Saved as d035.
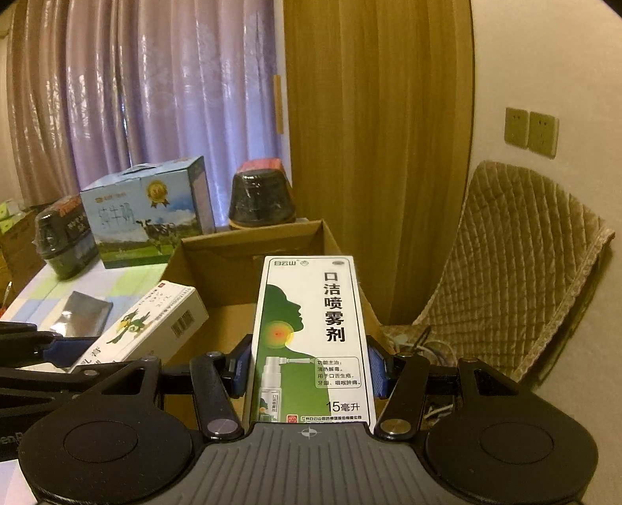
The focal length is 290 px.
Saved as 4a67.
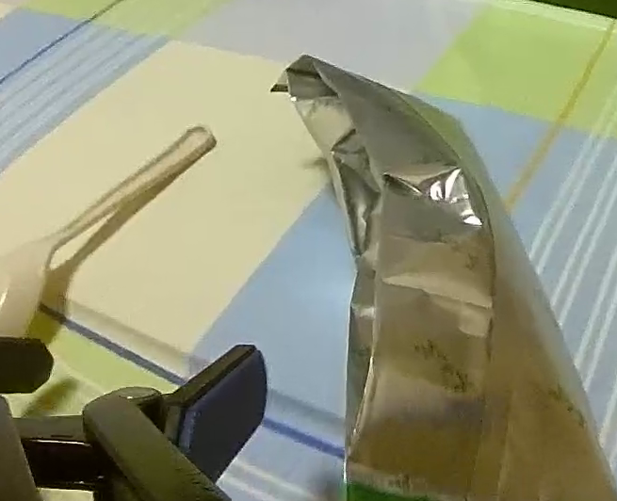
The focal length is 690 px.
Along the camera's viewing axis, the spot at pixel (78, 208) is 11.1 in out.
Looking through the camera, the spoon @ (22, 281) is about 9.4 in away.
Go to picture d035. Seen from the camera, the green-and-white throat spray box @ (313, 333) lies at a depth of 4.3 in.
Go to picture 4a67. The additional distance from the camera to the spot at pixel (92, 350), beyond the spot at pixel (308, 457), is 1.4 in.
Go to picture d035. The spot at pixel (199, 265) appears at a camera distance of 16.3 in.
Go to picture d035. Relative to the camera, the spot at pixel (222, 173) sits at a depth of 54.6 in.
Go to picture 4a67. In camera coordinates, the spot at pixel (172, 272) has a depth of 9.9 in.
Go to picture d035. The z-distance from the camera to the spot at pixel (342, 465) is 1.8 in.
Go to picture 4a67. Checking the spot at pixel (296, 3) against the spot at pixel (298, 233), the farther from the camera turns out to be the spot at pixel (296, 3).
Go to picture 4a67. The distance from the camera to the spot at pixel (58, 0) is 16.5 in.
